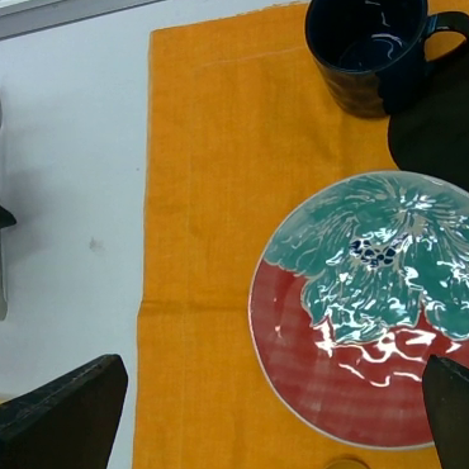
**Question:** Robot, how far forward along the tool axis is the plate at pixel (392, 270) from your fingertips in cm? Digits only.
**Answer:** 19.8

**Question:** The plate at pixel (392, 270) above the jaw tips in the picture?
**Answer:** yes

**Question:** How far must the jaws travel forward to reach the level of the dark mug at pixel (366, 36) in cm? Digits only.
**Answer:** 37.3

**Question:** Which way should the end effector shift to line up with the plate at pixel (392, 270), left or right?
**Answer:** right

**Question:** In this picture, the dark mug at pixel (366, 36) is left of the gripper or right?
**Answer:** right

